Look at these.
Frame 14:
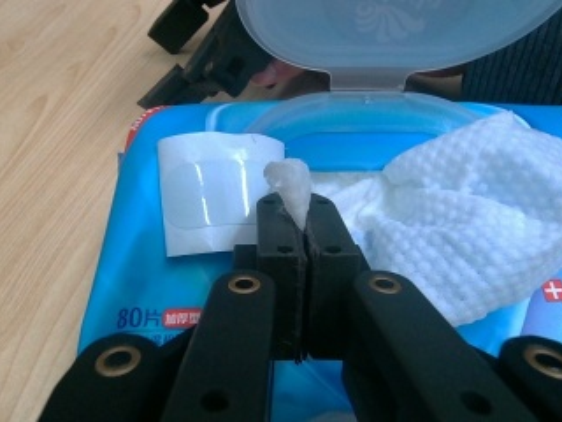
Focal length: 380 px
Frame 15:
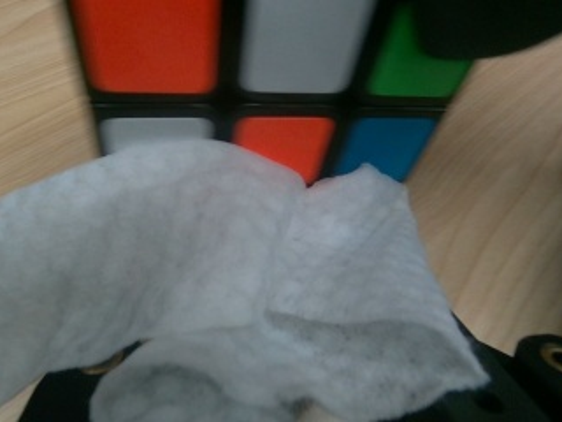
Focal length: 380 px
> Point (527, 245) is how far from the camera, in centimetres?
Estimated at 15.6 cm.
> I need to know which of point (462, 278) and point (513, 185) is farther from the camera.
It's point (513, 185).
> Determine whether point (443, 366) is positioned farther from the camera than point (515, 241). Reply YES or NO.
NO.
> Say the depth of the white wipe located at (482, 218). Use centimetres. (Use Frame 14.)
The white wipe located at (482, 218) sits about 10.5 cm away.
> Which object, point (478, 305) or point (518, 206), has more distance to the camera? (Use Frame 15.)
Point (518, 206) is further away.
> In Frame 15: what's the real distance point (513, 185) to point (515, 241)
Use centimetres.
approx 3.0 cm
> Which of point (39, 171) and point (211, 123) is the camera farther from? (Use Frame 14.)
Farther: point (39, 171)
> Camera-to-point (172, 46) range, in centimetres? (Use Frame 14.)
Close to 26.9 cm.
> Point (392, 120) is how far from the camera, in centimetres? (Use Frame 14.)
That's 13.8 cm.
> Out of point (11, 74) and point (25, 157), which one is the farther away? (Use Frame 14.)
point (11, 74)
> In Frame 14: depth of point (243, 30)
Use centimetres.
The depth is 18.0 cm.
